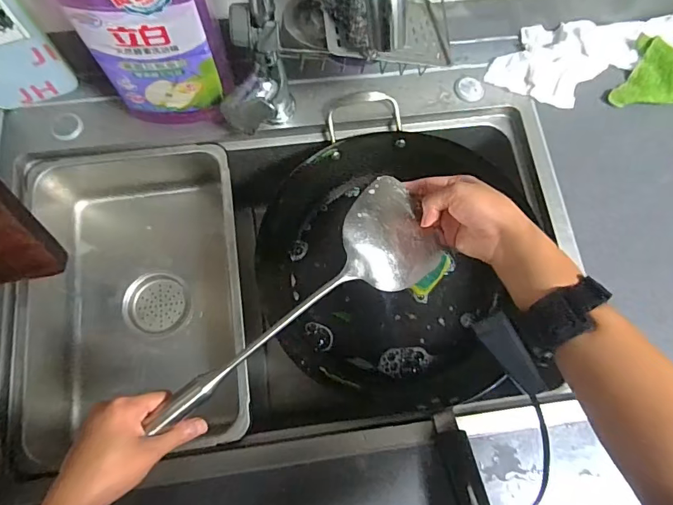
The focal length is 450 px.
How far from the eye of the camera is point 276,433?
49.1cm

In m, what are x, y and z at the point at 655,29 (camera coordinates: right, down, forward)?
(0.430, -0.301, 0.600)

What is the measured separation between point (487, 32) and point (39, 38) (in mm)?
562

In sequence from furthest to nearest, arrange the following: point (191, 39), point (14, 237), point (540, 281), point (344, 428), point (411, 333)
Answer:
point (411, 333)
point (344, 428)
point (191, 39)
point (14, 237)
point (540, 281)

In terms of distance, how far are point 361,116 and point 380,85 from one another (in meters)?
0.05

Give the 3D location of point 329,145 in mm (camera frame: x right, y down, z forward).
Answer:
(-9, -140, 581)

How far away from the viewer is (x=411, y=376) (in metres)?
0.55

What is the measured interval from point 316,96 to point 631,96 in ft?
1.35

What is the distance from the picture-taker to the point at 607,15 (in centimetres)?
62.2

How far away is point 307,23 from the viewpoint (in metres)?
0.44

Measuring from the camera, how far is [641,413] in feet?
0.92

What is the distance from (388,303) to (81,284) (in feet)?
1.33

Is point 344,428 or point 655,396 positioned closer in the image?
point 655,396

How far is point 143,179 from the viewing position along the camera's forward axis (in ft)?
2.14

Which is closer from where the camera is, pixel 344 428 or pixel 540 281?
pixel 540 281

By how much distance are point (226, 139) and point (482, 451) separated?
0.47m

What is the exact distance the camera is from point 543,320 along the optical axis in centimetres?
34.2

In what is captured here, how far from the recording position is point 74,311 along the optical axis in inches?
22.52

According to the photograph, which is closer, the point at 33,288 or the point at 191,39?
the point at 191,39

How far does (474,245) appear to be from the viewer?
39.3cm

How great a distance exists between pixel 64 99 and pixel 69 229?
0.17 m

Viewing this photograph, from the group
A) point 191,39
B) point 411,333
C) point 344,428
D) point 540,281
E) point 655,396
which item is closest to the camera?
point 655,396

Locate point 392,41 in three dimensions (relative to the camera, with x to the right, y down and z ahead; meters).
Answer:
(0.033, -0.125, 0.263)
